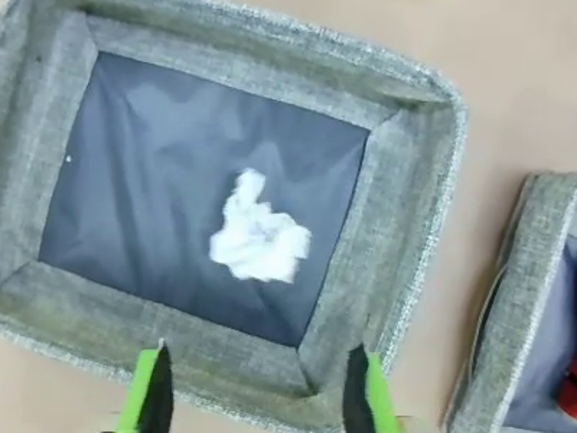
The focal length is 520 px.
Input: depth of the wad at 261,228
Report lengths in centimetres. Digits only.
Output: 35.8
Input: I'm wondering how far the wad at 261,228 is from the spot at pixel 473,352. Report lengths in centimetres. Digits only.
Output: 17.6
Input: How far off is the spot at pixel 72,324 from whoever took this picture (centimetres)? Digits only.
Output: 33.3
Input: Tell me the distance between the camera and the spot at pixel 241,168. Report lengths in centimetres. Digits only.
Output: 35.7
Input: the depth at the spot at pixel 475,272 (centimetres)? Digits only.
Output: 36.9
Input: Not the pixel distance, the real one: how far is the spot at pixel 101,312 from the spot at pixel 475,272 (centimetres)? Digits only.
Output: 27.2
